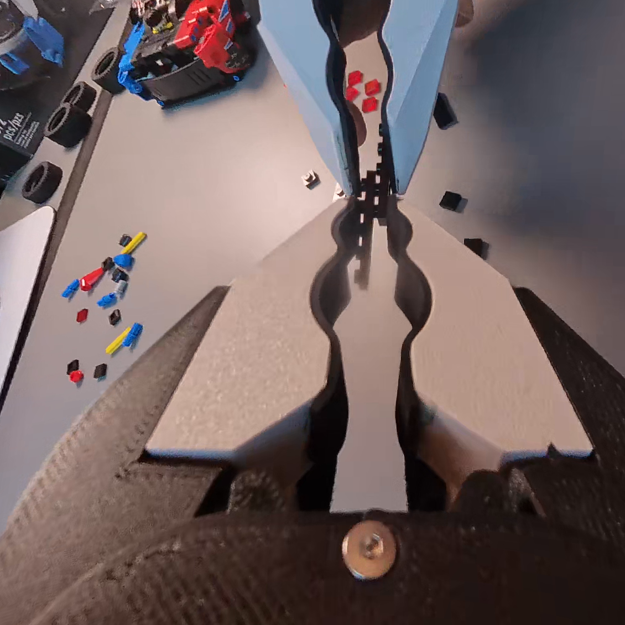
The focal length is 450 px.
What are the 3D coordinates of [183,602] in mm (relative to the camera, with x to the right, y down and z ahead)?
(-12, 29, 54)

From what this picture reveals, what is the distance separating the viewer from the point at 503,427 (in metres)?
0.067

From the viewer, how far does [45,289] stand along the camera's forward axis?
0.410m

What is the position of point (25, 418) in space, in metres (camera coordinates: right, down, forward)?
(-0.196, 0.068, 0.361)

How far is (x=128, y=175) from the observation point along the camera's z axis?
39.5 cm

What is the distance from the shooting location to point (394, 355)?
0.197 meters

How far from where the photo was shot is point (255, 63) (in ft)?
1.098

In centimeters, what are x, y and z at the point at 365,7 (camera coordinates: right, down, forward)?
(2.3, -13.3, 17.4)

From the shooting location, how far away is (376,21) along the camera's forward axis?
0.184 metres

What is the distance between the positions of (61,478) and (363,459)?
0.140 m

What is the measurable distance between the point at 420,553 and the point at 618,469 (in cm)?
3.2

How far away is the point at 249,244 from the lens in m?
0.276

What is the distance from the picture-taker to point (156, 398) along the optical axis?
3.10 inches

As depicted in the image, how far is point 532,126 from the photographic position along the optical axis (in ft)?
0.598
